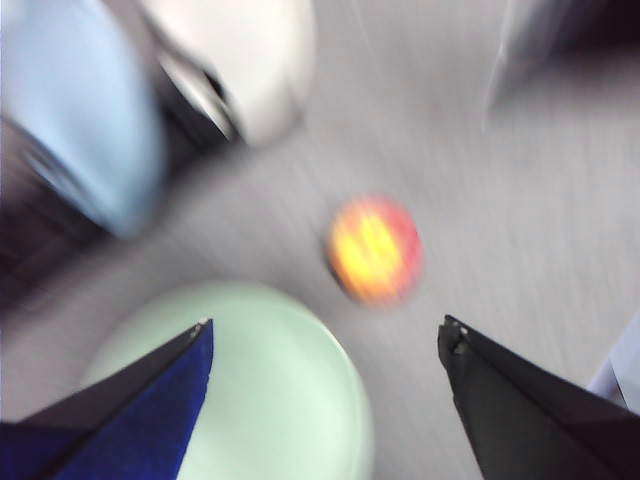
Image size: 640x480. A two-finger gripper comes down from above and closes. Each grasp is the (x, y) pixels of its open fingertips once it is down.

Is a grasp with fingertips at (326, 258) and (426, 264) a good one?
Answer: Yes

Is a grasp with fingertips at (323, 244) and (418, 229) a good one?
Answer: Yes

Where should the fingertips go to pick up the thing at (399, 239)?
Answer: [[325, 254], [426, 266]]

